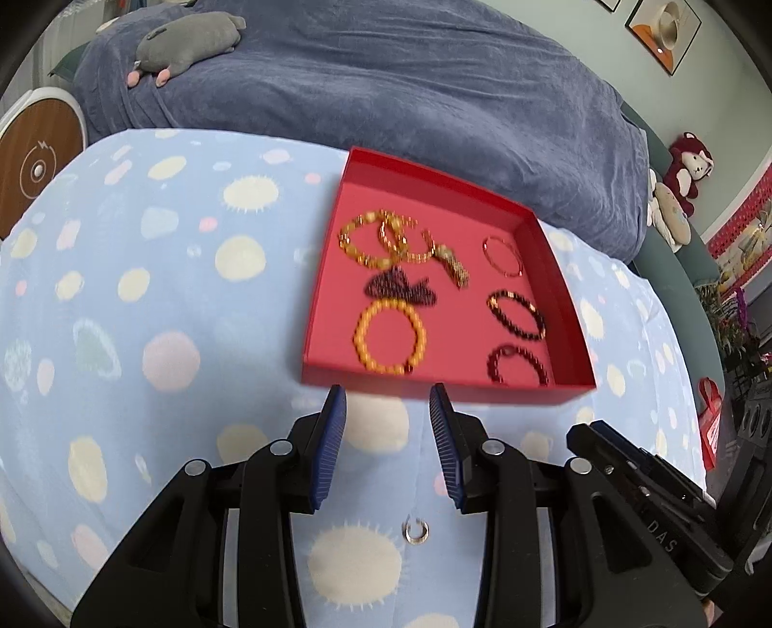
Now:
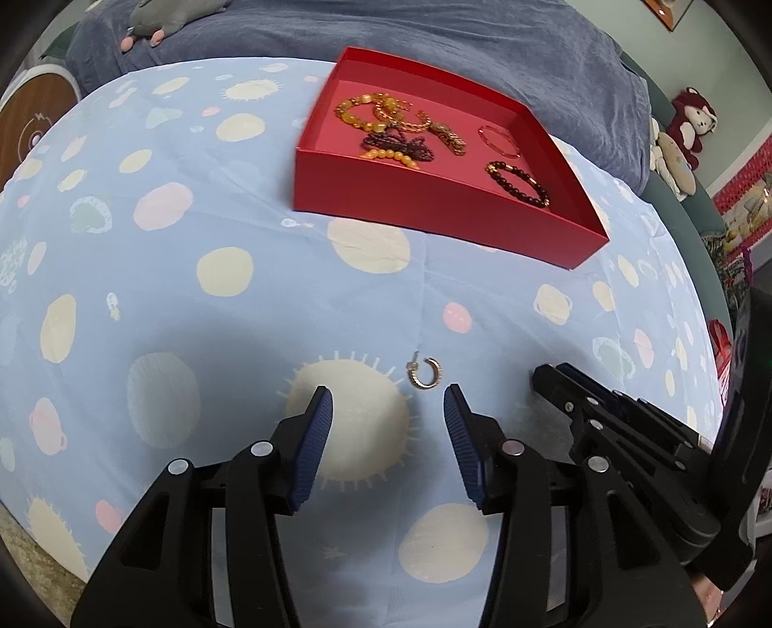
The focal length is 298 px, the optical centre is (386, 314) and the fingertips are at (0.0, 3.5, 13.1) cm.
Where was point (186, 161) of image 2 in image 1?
[186, 303]
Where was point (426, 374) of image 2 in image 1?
[417, 531]
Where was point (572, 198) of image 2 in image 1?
[566, 332]
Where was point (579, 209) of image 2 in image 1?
[572, 348]
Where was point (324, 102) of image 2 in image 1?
[327, 231]
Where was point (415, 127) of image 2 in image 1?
[419, 257]
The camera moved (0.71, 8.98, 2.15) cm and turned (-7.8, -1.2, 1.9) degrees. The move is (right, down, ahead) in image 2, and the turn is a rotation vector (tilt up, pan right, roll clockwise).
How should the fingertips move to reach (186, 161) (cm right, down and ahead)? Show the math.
Match in image 1: (186, 303)
Lens distortion: too large to triangulate
Depth: about 17.2 cm
Right of the camera: about -15.7 cm
Down from the camera: about -12.0 cm
Offset = (right, down, depth) - fingertips = (-15.7, -12.0, 17.2) - (0.0, 3.5, 13.1) = (-15.7, -15.5, 4.1) cm
Between the fingers? no
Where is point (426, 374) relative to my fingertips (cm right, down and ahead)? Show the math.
Match in image 1: (417, 531)
Lens distortion: too large to triangulate
Depth: about 15.5 cm
Right of the camera = (x - centre x) * depth / focal length = (426 - 386) * 15.5 / 298 = 2.1 cm
Down from the camera = (y - centre y) * depth / focal length = (374 - 314) * 15.5 / 298 = 3.1 cm
Offset = (right, down, depth) - fingertips = (2.1, 3.1, 15.5) - (0.0, 3.5, 13.1) = (2.1, -0.4, 2.4) cm
Between the fingers? no
